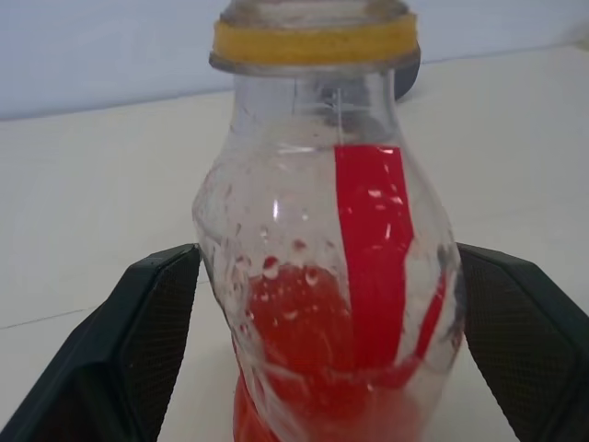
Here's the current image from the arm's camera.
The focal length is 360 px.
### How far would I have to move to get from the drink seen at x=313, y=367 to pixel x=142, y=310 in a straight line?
Roughly 1.7 inches.

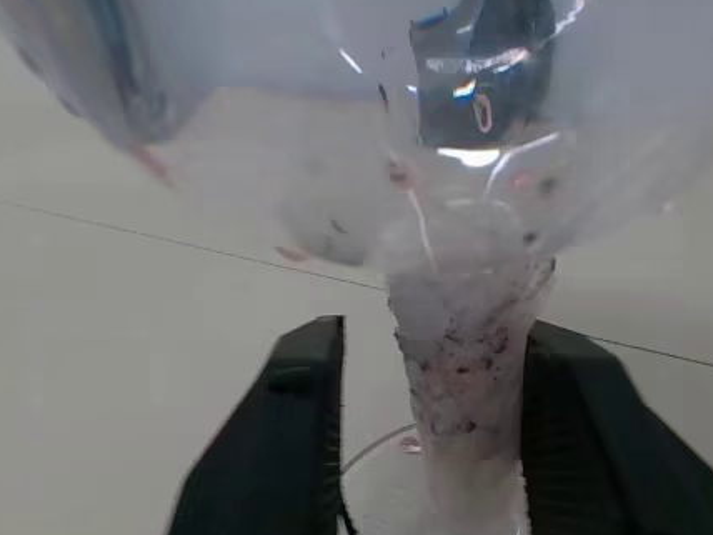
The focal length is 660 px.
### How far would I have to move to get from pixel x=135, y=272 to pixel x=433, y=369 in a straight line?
Roughly 6.8 inches.

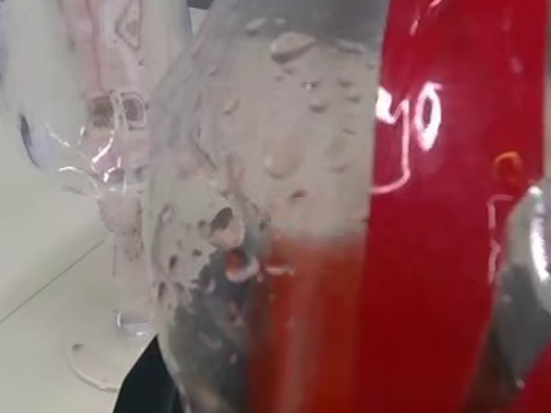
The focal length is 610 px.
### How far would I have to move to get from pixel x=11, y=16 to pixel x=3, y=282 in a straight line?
Roughly 7.4 inches.

